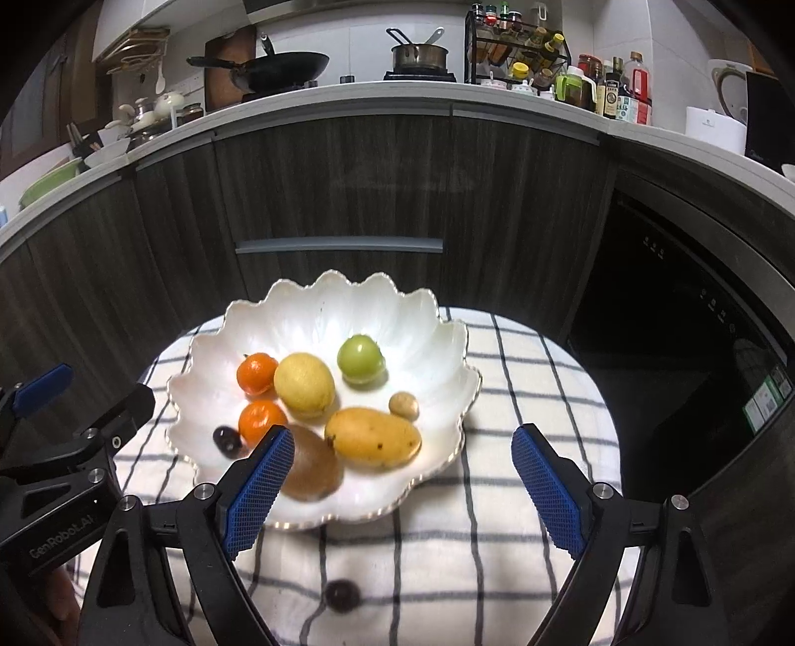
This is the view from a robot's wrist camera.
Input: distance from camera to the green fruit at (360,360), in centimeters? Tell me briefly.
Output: Close to 28.8 cm.
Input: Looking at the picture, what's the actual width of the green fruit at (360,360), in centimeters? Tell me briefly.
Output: Close to 4.3 cm.
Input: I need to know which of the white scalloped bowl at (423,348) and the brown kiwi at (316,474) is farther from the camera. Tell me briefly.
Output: The white scalloped bowl is further away.
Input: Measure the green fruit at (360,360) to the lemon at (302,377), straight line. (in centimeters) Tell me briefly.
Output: Somewhere around 5.9 cm.
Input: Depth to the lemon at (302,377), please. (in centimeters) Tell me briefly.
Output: Somewhere near 25.6 cm.
